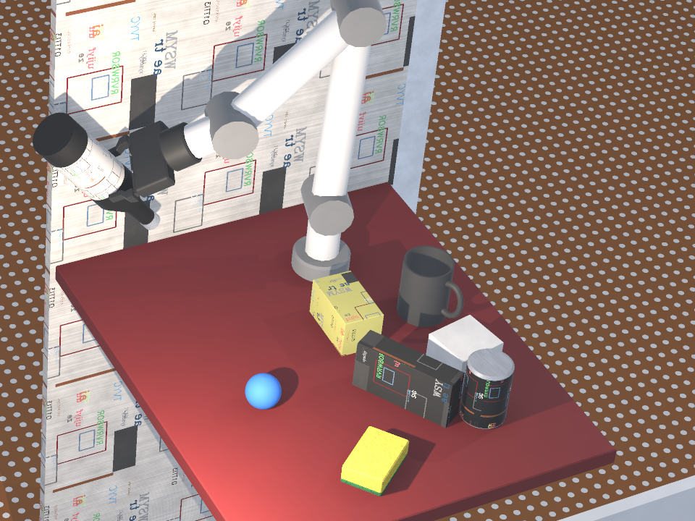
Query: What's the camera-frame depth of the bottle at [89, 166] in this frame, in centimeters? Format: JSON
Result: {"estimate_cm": 386}
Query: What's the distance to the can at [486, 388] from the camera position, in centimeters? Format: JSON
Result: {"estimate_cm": 382}
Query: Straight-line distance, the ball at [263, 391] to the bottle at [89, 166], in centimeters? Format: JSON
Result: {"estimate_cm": 44}
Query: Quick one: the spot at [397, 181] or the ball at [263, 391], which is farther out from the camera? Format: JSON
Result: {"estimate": "spot at [397, 181]"}
